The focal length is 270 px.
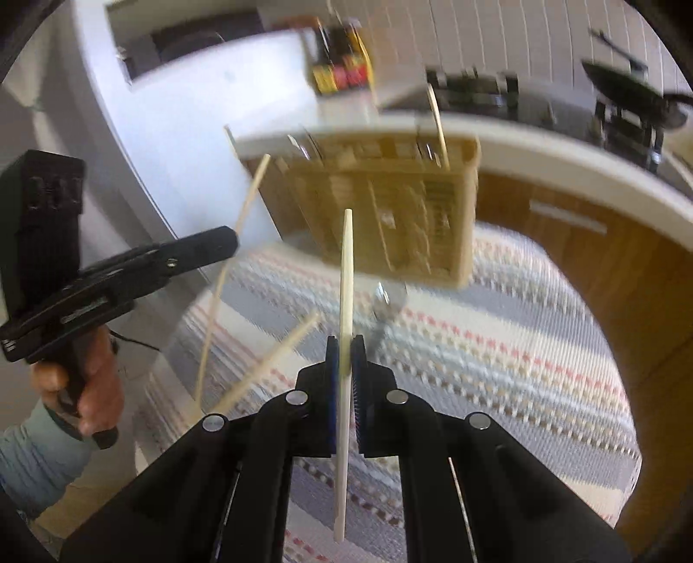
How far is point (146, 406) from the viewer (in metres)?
0.271

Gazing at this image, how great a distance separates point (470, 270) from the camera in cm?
28.6

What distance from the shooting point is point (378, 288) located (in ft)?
1.011

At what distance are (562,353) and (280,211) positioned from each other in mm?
689

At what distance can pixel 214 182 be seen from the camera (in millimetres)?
546

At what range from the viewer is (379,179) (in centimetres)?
20.6

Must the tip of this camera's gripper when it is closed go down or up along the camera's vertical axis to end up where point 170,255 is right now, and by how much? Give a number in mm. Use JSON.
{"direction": "up", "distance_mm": 51}

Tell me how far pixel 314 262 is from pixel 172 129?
43.9 centimetres

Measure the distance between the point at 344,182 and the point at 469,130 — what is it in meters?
0.234

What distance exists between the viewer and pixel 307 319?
306 millimetres

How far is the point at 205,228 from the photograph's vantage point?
56.3 centimetres

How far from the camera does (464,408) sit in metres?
0.198

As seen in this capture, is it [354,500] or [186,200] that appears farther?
[186,200]

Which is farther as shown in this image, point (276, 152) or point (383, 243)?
point (276, 152)

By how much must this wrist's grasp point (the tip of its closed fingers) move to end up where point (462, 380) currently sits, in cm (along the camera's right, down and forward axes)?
(10.6, 5.3, 8.6)

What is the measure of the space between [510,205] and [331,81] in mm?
620

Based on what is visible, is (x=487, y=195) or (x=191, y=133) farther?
(x=191, y=133)

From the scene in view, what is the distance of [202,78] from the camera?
405 millimetres

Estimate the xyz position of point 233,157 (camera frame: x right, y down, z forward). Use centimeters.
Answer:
(-27.7, -30.8, 56.7)

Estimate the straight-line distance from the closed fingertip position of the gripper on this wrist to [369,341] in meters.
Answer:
0.143

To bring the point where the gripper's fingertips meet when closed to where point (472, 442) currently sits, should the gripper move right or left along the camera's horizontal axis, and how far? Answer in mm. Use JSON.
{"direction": "right", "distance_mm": 33}

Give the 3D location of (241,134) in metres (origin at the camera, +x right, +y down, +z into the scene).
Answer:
(-0.256, -0.365, 0.547)

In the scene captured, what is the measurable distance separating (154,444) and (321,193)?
1.231 ft

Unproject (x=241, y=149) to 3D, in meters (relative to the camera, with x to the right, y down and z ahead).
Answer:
(-0.250, -0.320, 0.552)

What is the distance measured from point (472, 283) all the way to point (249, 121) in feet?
2.051

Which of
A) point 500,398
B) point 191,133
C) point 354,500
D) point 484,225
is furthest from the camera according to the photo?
point 191,133

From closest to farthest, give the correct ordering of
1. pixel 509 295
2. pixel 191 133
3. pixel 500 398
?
1. pixel 500 398
2. pixel 509 295
3. pixel 191 133
